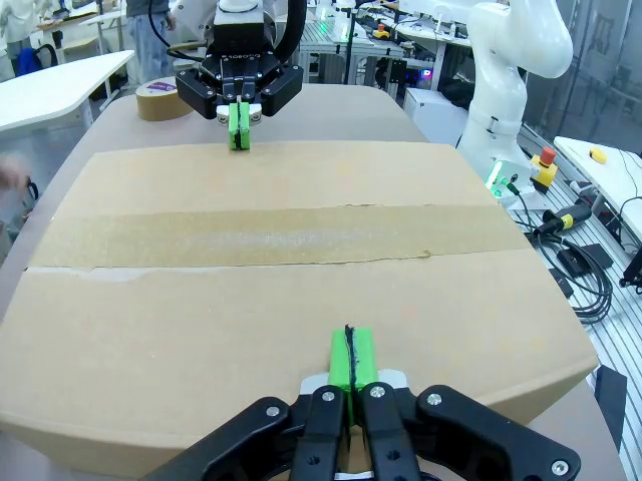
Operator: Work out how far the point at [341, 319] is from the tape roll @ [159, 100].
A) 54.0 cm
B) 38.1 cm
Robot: A
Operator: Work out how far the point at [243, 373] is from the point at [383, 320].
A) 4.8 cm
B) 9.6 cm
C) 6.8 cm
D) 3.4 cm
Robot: C
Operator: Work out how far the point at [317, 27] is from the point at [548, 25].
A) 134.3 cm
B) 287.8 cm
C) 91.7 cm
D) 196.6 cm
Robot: D
